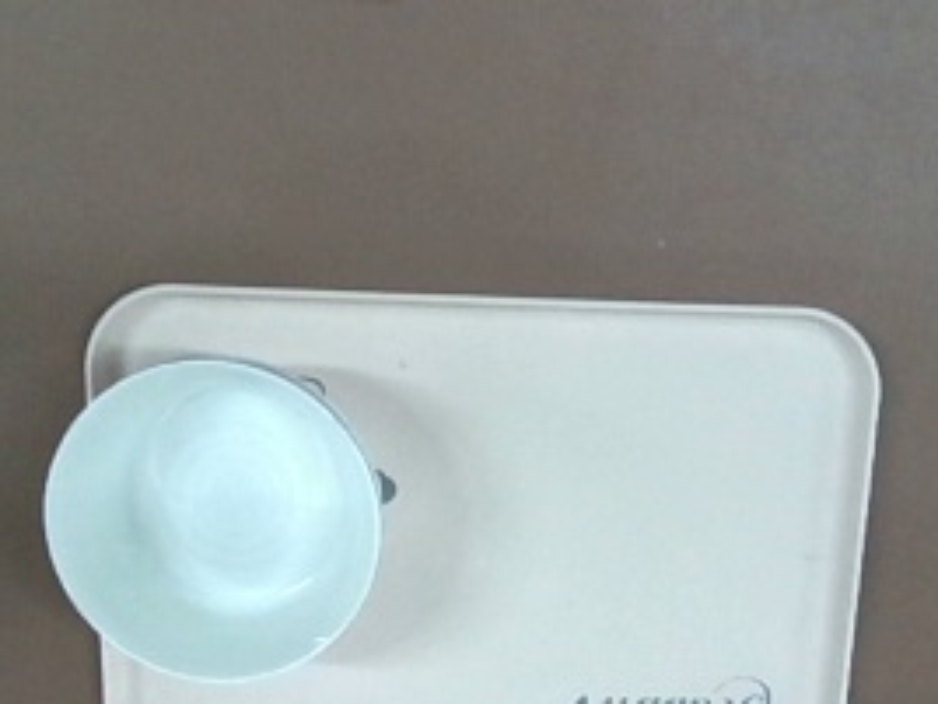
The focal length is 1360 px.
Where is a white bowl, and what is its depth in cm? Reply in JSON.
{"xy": [211, 499], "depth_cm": 52.4}
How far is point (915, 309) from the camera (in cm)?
53.3
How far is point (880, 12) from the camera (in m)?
0.501
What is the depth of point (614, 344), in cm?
53.0
